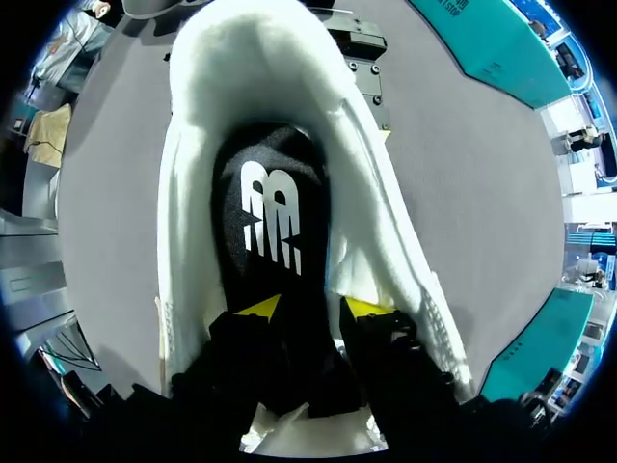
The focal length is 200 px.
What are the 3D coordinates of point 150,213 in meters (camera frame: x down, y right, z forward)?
(-0.007, -0.135, 0.132)

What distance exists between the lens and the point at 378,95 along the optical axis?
9.5cm

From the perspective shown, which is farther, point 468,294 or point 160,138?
point 468,294

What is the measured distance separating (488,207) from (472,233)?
0.131ft

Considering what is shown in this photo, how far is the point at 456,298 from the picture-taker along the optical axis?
0.498 feet

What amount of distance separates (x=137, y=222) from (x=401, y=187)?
225 mm

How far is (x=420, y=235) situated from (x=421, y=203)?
0.087 feet

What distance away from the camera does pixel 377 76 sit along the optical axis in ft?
0.304

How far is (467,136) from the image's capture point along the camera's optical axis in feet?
0.511

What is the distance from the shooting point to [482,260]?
6.10 inches

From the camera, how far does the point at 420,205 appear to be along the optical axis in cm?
14.9

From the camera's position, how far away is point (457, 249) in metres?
0.152

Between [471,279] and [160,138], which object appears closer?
[160,138]

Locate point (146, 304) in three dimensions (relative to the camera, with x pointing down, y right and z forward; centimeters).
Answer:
(7.5, -15.3, 12.9)

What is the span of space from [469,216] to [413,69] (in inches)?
6.38

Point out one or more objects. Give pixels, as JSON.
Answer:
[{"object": "black insole", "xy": [275, 213]}, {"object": "white collar", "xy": [242, 58]}]

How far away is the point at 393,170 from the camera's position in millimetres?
148
